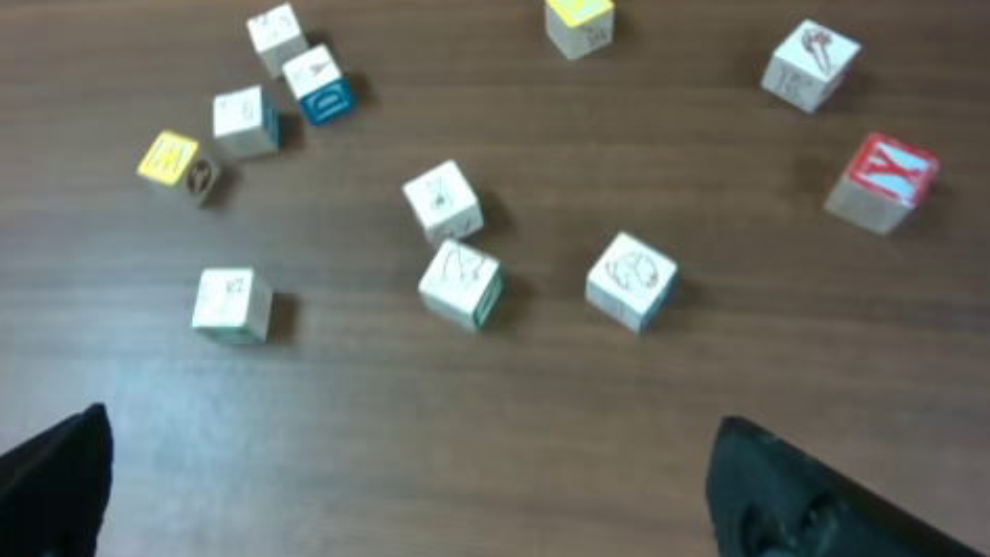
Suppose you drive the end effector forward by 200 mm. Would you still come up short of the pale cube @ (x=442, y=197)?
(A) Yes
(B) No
A
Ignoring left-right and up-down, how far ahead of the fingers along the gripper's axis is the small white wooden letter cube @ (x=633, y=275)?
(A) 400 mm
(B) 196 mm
B
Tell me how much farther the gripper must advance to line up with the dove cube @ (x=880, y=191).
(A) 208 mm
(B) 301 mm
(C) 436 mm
A
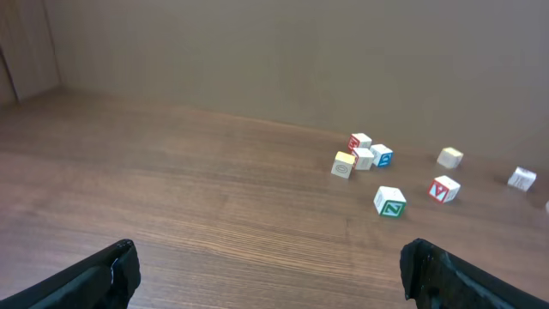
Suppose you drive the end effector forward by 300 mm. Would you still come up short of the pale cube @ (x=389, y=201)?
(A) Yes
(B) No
B
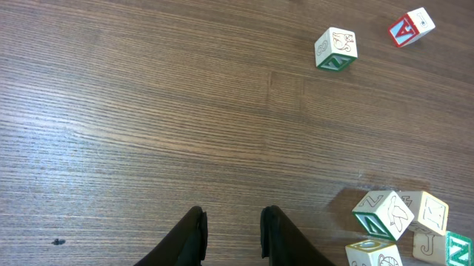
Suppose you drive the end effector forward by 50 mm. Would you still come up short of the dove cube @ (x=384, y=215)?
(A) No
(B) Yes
B
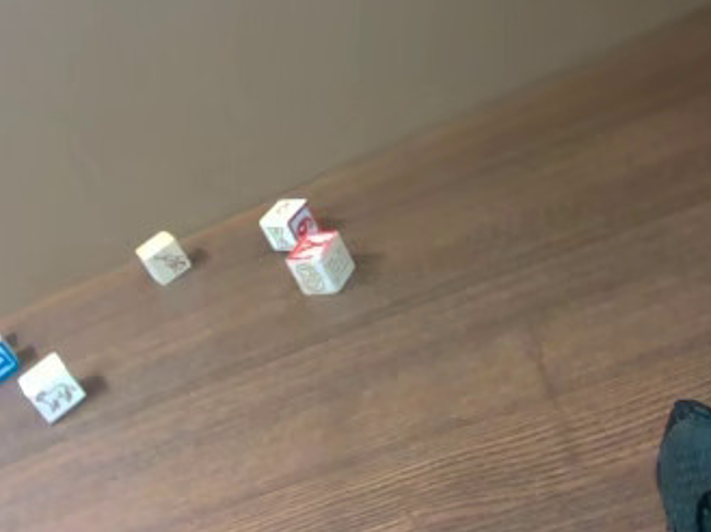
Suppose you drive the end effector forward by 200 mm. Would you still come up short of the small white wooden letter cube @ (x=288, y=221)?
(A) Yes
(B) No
A
